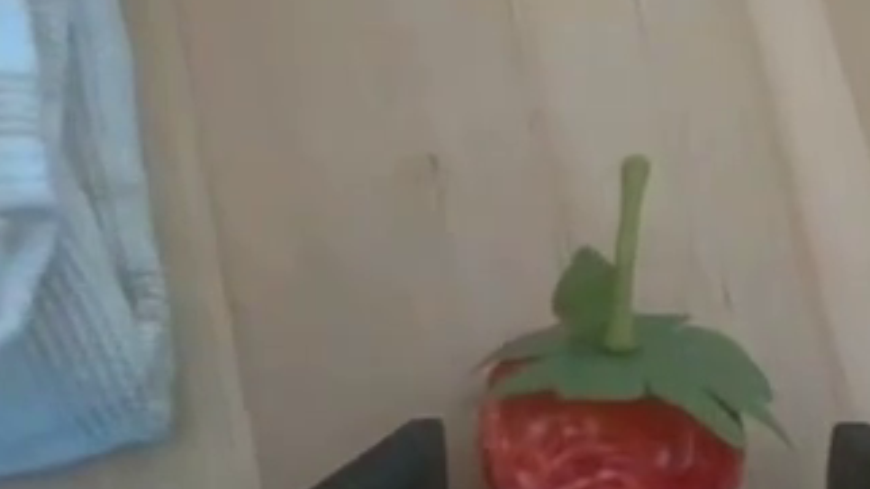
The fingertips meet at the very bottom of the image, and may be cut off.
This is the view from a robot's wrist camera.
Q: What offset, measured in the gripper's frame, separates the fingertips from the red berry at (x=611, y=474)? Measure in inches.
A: Left 0.1 inches, up 0.4 inches, back 0.6 inches
